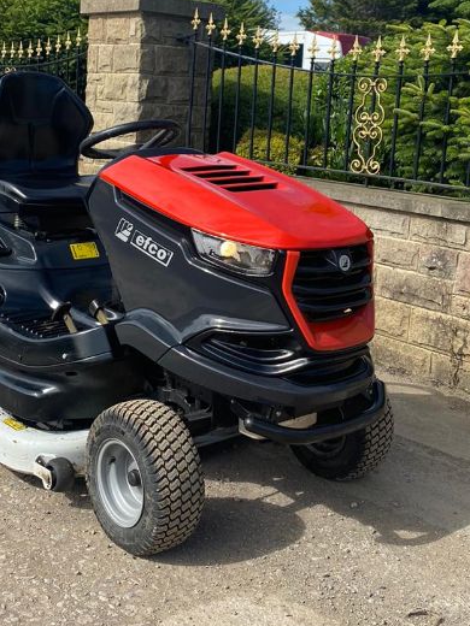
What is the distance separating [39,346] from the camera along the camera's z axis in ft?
11.3

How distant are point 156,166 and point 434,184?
2.42m

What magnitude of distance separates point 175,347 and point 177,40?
3.99 metres

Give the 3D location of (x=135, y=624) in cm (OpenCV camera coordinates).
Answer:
(-30, 91, 288)

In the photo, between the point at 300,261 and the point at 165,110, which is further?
the point at 165,110

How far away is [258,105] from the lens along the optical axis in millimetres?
7174

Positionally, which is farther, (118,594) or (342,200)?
(342,200)

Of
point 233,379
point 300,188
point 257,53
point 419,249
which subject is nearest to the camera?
point 233,379

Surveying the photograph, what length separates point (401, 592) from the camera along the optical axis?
10.4 ft

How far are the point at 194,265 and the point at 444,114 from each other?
2.97 meters

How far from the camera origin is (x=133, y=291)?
3.28 metres

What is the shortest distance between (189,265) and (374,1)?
3946cm

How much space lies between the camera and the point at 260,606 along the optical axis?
3.02 metres

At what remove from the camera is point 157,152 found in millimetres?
3587

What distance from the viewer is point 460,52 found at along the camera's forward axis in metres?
5.34

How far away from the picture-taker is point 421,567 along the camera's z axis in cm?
333

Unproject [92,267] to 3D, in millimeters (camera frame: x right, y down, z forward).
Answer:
(-604, -192, 3960)

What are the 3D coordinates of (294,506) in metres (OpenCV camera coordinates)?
(0.23, 0.73, 3.71)

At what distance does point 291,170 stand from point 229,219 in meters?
3.28

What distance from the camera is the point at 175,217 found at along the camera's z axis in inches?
123

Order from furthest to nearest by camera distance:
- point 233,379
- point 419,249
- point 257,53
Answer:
point 257,53 > point 419,249 > point 233,379

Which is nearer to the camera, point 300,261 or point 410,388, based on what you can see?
point 300,261

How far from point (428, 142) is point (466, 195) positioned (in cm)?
45
